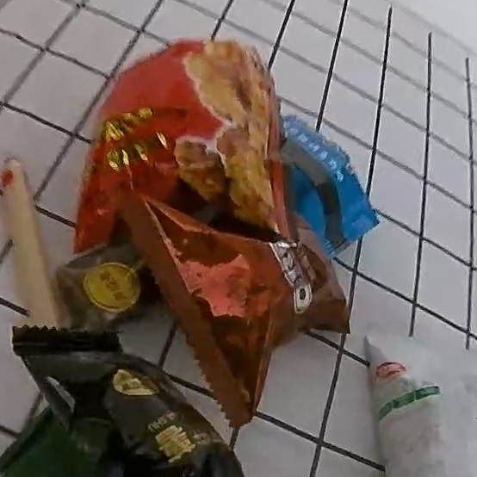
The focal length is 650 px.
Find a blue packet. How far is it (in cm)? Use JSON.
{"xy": [327, 193], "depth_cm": 27.9}
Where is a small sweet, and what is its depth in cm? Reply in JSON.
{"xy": [241, 294], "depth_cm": 22.0}
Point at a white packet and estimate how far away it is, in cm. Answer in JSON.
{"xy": [428, 392], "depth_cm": 24.7}
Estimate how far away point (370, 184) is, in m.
0.343
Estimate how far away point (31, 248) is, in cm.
24.9
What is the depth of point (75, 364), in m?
0.158
